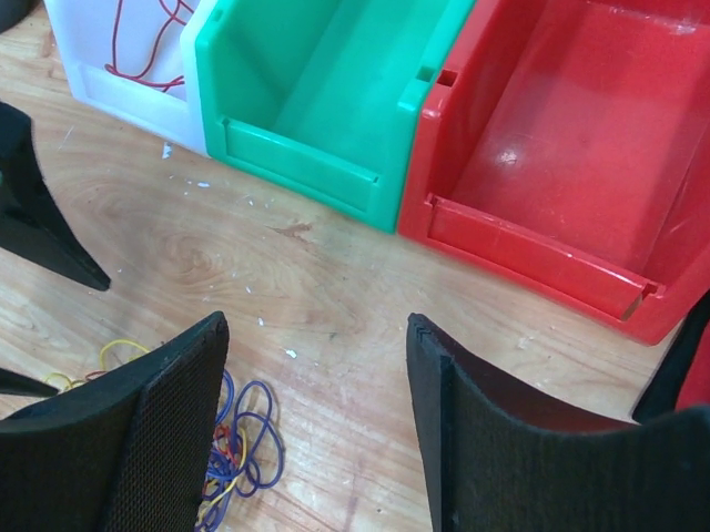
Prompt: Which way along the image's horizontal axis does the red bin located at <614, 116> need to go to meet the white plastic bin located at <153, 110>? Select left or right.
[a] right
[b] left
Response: [b]

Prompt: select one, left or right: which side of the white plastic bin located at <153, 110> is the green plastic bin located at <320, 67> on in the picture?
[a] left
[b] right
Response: [b]

